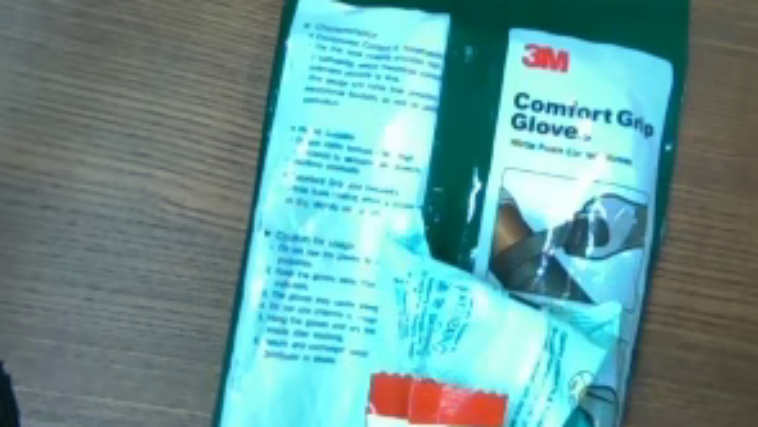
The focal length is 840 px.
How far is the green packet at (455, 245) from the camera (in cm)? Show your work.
Real size ≈ 12.7 cm
Edge pixels: (254, 211), (646, 278)
Apparent size = √((646 - 254)² + (278 - 211)²) = 398 px
Distance from the camera = focal length × real size / apparent size = 840 × 12.7 / 398 = 26.8 cm
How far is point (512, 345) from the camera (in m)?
0.223
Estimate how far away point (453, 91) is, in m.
0.271
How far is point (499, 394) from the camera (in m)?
0.224
